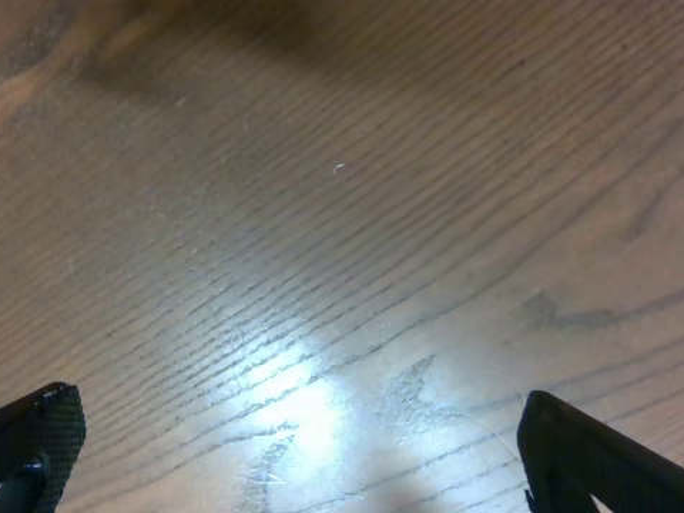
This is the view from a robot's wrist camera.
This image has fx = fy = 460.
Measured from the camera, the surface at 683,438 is 250 mm away.
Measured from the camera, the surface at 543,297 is 218 mm away.
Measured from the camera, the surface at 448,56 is 184 mm away.
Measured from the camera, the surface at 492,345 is 222 mm away.
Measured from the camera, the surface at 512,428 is 236 mm away.
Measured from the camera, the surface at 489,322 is 219 mm away.
